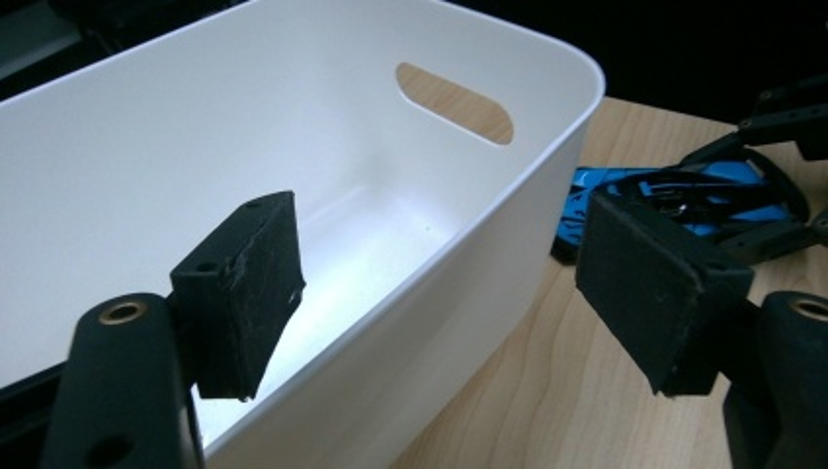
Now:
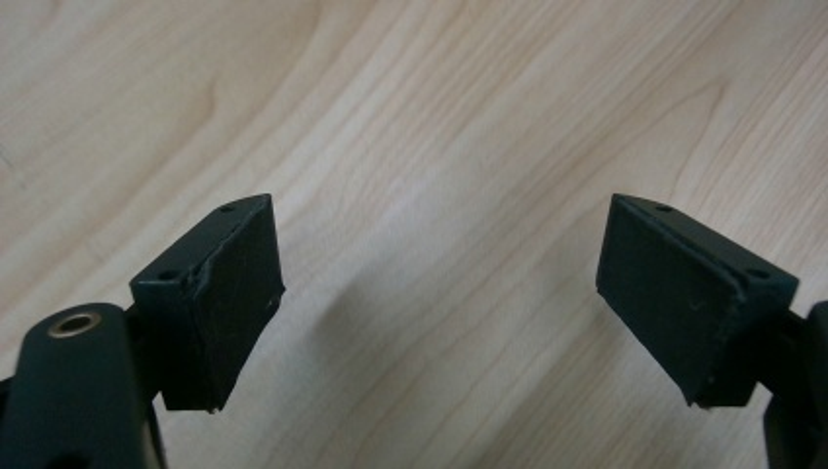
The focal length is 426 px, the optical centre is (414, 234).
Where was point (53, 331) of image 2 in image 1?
on the gripper
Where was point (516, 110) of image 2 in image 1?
out of view
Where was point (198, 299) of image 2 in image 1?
on the gripper
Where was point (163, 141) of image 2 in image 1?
out of view
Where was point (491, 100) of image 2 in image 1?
out of view
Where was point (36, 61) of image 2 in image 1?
out of view
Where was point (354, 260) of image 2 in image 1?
out of view
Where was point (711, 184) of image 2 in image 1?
out of view
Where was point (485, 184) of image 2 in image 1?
out of view
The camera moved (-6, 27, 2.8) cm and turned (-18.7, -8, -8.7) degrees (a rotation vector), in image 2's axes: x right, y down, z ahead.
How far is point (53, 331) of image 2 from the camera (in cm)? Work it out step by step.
Same point in image 1: it moves with the camera, so can't triangulate
Depth ≈ 6.2 cm
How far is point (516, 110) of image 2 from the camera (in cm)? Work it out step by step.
Same point in image 1: out of view, so can't triangulate
Depth ≈ 13.8 cm
